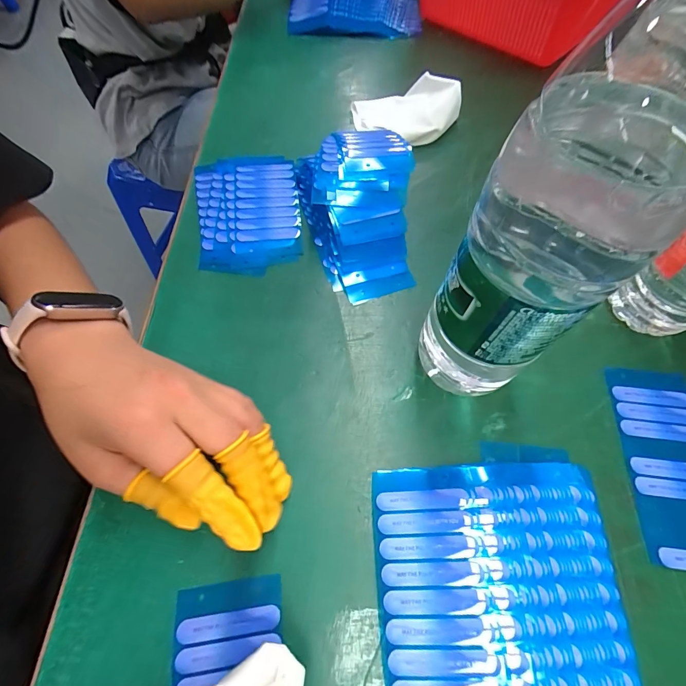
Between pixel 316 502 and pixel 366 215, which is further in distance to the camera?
pixel 366 215

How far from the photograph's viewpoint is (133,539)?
0.205 meters

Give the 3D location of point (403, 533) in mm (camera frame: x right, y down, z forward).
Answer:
(34, 105, 197)

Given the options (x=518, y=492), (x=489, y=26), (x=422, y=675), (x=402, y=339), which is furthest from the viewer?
(x=489, y=26)

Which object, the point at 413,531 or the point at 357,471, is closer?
the point at 413,531

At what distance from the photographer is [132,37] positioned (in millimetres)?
533

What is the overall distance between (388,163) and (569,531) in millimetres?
275

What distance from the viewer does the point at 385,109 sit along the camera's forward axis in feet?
1.290

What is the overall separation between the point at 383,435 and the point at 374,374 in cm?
4.3

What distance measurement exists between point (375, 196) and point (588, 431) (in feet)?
0.735

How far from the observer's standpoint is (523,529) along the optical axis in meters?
0.193

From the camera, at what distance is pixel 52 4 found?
590mm

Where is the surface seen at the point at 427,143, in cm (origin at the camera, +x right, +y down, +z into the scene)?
(8.6, -20.3, 36.3)

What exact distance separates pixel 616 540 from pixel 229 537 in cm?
21.5

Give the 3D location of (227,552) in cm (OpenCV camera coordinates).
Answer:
(-6.5, 11.8, 20.2)

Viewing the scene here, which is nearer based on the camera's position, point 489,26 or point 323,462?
point 323,462

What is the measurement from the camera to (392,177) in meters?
0.279

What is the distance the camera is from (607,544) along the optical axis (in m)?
0.202

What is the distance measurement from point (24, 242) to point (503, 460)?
35.8 centimetres

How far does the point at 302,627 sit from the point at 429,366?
0.169 m

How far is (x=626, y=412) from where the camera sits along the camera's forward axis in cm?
24.0

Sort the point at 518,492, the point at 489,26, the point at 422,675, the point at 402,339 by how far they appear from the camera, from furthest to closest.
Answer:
the point at 489,26, the point at 402,339, the point at 518,492, the point at 422,675

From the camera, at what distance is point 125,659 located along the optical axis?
18.0cm
